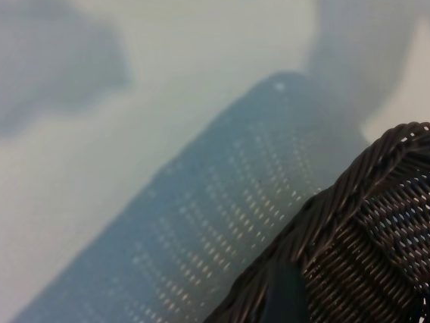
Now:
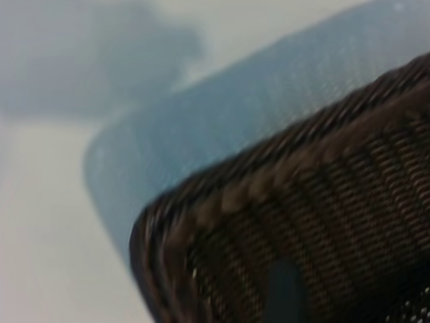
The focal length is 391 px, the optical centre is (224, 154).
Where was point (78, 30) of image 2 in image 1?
out of view
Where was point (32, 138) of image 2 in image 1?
out of view
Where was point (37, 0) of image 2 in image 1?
out of view
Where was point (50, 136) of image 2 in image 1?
out of view
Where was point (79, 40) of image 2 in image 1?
out of view
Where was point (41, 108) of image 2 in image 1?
out of view
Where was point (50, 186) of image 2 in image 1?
out of view
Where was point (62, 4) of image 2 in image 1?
out of view
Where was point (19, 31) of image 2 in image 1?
out of view
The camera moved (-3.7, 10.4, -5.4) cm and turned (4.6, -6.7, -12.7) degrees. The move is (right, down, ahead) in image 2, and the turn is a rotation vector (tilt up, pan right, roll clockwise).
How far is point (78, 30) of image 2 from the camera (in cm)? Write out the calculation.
In image 1: out of view, so can't triangulate
Depth by eye ≈ 24.5 cm
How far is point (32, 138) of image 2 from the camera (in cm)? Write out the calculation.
In image 1: out of view, so can't triangulate
Depth by eye ≈ 24.7 cm
